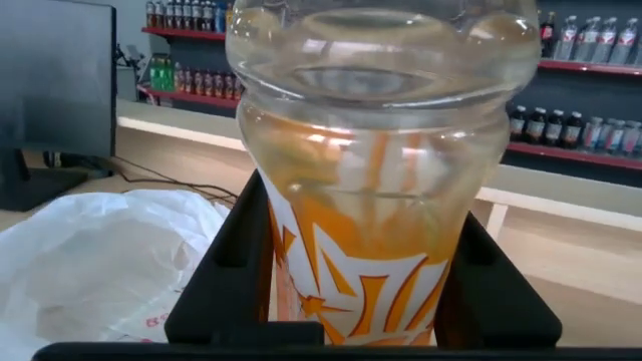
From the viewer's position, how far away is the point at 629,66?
5.028 ft

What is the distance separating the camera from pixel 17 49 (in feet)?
2.078

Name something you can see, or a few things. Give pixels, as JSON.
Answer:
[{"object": "bottle", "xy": [371, 201]}]

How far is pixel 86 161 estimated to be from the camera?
82.8 centimetres

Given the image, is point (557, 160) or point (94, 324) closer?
point (94, 324)

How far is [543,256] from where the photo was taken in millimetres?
539

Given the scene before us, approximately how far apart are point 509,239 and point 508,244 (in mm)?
11

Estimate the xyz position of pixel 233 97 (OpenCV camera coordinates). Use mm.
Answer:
(-564, -537, 2123)

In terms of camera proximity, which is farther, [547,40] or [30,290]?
[547,40]

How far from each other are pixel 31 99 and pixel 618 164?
2.235 meters

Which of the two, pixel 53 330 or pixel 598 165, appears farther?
pixel 598 165

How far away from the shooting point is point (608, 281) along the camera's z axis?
20.31 inches

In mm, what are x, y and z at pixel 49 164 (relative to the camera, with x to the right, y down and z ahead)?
(-675, -38, 807)

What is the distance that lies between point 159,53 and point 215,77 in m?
0.469

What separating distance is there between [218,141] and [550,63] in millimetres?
1828

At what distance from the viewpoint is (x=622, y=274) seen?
505mm

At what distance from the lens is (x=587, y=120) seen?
5.766 ft

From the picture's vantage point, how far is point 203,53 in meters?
2.205
